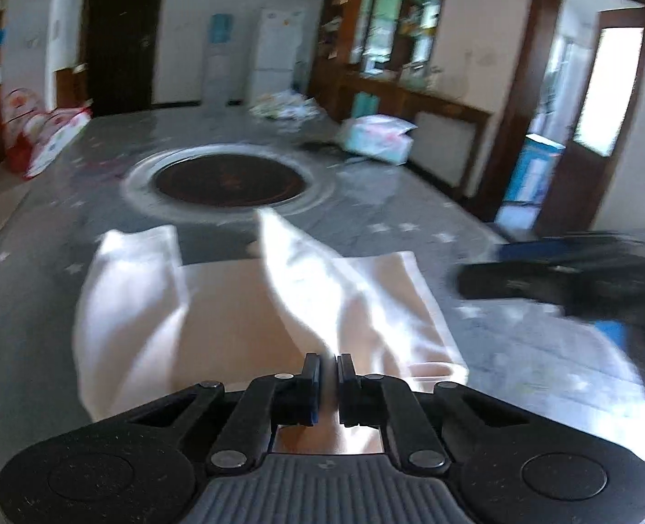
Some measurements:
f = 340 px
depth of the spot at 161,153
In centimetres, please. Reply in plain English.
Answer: The z-distance from the camera to the spot at 161,153 is 54.1 centimeters.
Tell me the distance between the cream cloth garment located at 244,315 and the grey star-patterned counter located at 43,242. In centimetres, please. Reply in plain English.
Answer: The grey star-patterned counter located at 43,242 lies at a distance from the cream cloth garment located at 244,315 of about 26.6 centimeters.
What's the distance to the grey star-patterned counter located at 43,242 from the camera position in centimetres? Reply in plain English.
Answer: The distance from the camera to the grey star-patterned counter located at 43,242 comes out to 28.4 centimeters.
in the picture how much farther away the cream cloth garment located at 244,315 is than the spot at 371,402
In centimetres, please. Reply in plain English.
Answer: The offset in depth of the cream cloth garment located at 244,315 relative to the spot at 371,402 is 14.4 centimeters.
